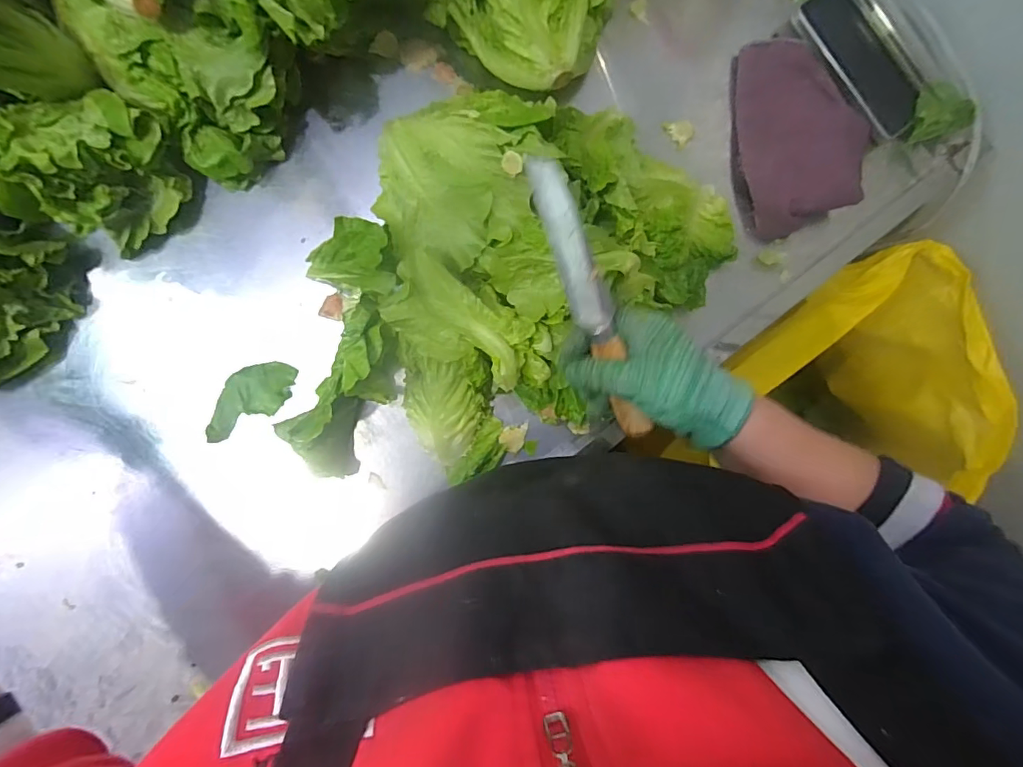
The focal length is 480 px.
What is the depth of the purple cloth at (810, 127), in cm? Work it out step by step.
Edges: (782, 37), (782, 238)
Real size ≈ 19.4 cm
Apparent size = 238 − 37 = 201 px
Depth = focal length × real size ÷ apparent size = 480 × 19.4 ÷ 201 = 46.3 cm
